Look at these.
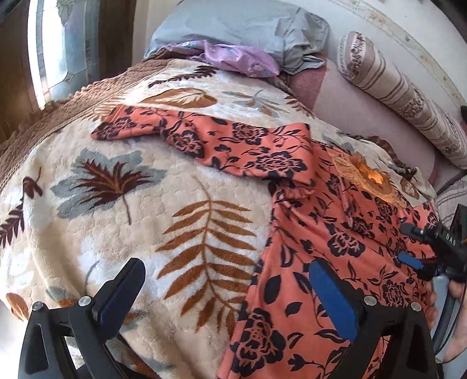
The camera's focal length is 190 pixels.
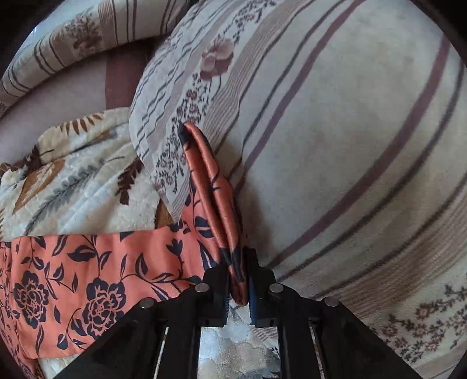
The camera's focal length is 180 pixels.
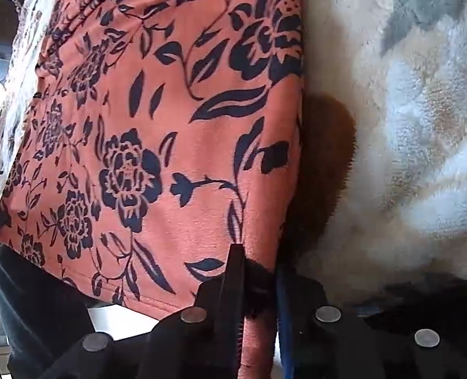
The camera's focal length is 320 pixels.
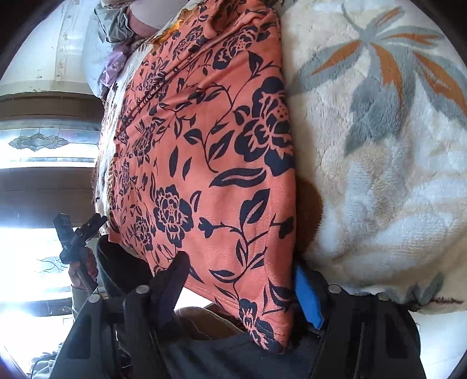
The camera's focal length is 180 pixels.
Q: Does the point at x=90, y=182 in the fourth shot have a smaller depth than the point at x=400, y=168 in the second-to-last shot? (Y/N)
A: N
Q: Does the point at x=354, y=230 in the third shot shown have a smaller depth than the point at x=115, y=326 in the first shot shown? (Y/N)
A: N
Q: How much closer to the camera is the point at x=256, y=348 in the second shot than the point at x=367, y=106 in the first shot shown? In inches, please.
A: 13.3
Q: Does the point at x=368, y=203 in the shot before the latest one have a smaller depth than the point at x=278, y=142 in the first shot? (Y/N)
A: Y
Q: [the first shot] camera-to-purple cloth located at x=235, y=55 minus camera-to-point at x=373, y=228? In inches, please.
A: 7.2
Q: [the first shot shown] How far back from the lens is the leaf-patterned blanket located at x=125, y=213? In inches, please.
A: 6.8
